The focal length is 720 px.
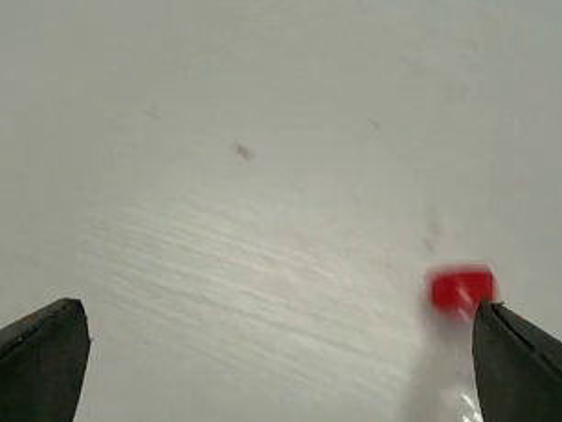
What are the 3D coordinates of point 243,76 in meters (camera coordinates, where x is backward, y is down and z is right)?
(-0.424, -0.078, -0.021)

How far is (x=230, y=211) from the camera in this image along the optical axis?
0.402m

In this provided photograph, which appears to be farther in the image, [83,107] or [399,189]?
[83,107]

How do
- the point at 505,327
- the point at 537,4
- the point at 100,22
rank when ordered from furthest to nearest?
the point at 100,22 > the point at 537,4 > the point at 505,327

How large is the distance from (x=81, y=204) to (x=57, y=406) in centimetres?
29.0

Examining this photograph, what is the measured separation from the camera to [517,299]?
372mm

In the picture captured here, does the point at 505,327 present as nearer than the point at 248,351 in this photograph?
Yes

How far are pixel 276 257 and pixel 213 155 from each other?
7.0 centimetres

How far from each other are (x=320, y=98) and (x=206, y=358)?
16.0cm

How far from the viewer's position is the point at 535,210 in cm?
38.4

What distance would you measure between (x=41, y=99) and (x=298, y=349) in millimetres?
212

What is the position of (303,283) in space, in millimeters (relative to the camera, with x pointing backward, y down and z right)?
(-386, 39, 13)

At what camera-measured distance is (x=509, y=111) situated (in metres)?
0.401

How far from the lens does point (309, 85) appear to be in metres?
0.418

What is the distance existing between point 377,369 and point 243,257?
94 millimetres

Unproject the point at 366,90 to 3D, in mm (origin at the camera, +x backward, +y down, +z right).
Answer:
(-413, -69, 49)

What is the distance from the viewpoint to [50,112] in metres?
0.430

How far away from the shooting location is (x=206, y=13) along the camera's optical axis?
1.435 ft

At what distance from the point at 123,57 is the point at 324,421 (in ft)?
0.789

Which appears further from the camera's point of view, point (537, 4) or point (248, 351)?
point (537, 4)

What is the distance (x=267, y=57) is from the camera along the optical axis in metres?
0.425

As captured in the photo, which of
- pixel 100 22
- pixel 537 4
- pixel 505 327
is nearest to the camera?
pixel 505 327

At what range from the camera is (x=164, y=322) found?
388mm
